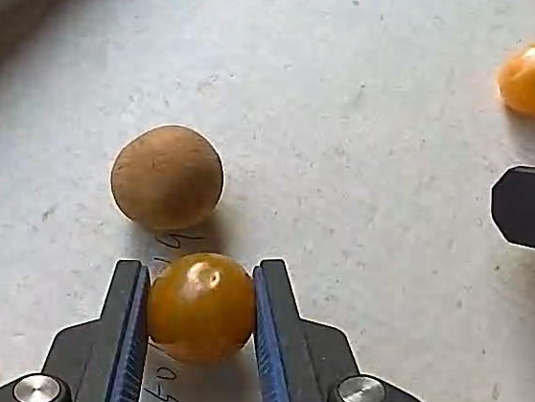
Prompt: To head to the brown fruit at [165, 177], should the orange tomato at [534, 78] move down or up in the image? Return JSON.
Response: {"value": "down"}

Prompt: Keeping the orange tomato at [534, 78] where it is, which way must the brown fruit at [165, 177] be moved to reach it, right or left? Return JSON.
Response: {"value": "right"}

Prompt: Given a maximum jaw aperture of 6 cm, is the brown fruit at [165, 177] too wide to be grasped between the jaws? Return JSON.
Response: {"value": false}

